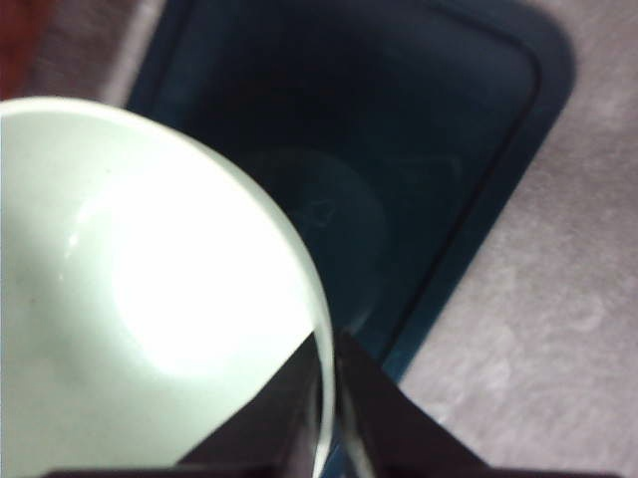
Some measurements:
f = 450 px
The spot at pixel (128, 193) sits 0.144 m from the camera.
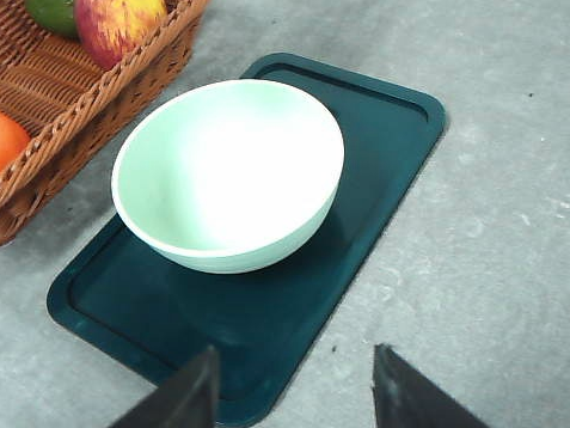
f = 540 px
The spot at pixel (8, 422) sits 0.300 m from the camera.
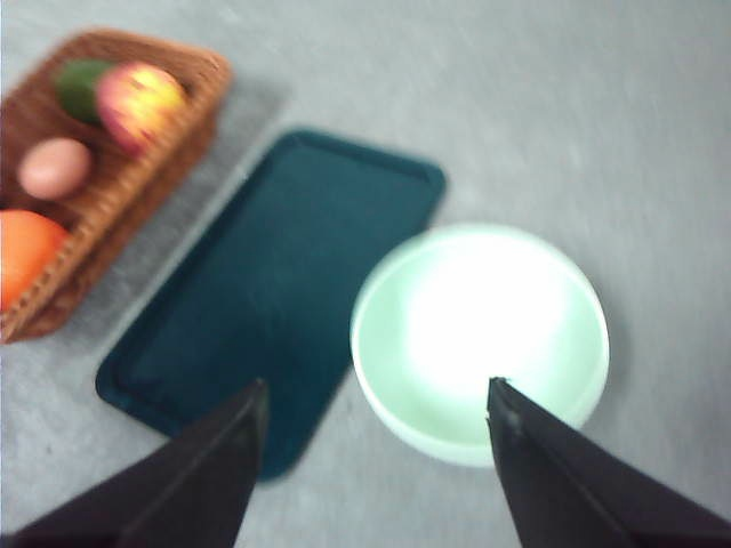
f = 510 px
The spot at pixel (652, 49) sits 0.442 m from the camera.
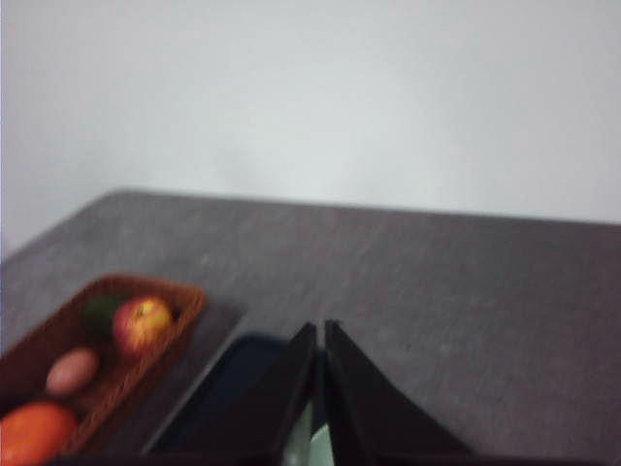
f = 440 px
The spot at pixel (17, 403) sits 0.508 m from the camera.
